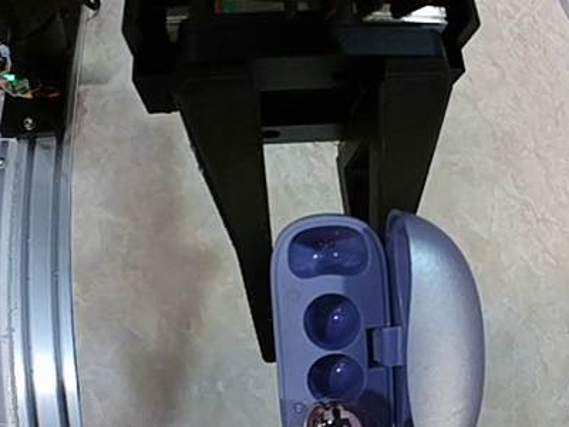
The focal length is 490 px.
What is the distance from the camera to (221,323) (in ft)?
1.345

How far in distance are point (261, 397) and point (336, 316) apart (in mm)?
310

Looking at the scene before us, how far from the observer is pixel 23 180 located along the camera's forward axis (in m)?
0.422

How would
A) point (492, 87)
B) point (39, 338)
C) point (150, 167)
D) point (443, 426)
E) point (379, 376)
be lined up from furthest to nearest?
point (492, 87) → point (150, 167) → point (39, 338) → point (379, 376) → point (443, 426)

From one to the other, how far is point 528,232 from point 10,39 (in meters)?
0.558

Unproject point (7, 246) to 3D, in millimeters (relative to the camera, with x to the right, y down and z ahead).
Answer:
(-255, 31, 397)

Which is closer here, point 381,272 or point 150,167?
point 381,272

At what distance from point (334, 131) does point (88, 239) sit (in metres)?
0.318

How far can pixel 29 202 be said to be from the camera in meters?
0.416

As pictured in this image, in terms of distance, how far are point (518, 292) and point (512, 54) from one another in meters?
0.332

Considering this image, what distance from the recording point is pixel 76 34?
18.89 inches

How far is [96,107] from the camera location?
0.459 m

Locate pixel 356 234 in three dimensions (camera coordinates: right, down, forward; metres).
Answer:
(0.017, 0.005, 0.113)

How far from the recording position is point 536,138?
0.541m

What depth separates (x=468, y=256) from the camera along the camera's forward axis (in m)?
0.470

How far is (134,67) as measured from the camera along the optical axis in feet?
0.440

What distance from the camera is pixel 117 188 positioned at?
43.5cm

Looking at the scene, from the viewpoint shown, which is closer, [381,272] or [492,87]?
[381,272]

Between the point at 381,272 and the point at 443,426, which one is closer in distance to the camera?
the point at 443,426

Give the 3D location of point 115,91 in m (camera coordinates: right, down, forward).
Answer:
(-0.175, -0.123, 0.469)

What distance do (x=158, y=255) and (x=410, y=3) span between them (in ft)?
1.222

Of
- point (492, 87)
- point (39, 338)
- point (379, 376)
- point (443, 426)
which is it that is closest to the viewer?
point (443, 426)

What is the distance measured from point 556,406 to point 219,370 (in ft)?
1.138
